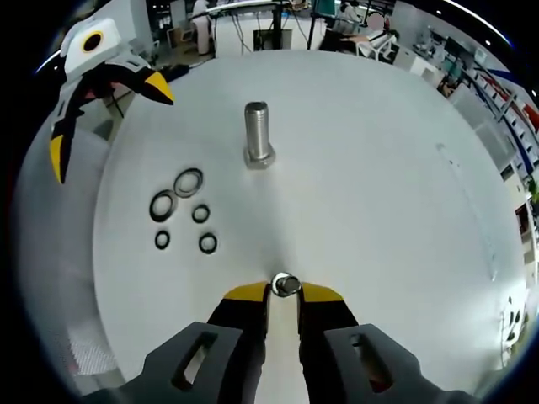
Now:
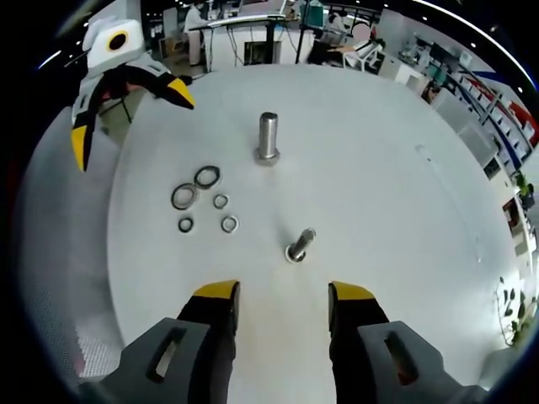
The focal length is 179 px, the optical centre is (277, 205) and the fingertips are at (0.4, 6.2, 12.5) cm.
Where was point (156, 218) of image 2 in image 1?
[134, 230]
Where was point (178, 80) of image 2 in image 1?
[158, 74]
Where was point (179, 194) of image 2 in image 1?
[158, 203]
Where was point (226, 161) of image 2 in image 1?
[212, 163]
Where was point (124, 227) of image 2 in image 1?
[106, 238]
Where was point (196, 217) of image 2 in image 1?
[174, 231]
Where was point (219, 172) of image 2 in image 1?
[202, 176]
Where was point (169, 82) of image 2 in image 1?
[147, 78]
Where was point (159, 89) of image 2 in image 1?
[137, 85]
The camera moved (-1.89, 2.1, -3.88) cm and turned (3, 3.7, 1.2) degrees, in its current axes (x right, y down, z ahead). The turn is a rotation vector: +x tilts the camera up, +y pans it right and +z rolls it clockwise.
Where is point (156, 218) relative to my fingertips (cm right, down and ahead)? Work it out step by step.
Match in image 1: (134, 230)
Lens distortion: too large to triangulate
Estimated depth: about 17.0 cm
Right of the camera: about -13.8 cm
Down from the camera: about 1.5 cm
Offset = (right, down, depth) - fingertips = (-13.8, 1.5, 17.0) - (0.4, 6.2, 12.5) = (-14.2, -4.7, 4.5) cm
Between the fingers? no
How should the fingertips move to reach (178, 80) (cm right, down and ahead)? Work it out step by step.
Match in image 1: (158, 74)
Lens distortion: too large to triangulate
Estimated depth: about 15.7 cm
Right of the camera: about -12.3 cm
Down from the camera: about -15.7 cm
Offset = (right, down, depth) - fingertips = (-12.3, -15.7, 15.7) - (0.4, 6.2, 12.5) = (-12.7, -21.9, 3.2) cm
Between the fingers? no
